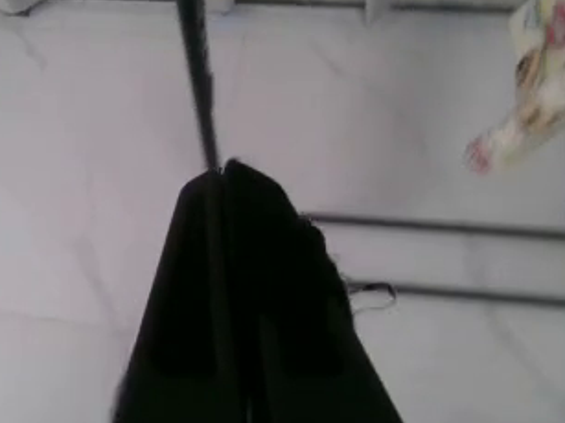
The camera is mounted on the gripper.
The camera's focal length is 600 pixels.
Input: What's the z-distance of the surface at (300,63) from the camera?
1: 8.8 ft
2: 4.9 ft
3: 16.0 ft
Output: 2
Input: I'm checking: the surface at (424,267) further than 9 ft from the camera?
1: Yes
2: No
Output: 2
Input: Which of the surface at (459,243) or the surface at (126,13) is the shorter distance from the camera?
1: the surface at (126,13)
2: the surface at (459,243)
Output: 2
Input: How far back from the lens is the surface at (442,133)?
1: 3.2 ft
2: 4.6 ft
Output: 2
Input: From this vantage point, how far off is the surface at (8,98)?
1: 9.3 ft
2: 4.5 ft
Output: 2
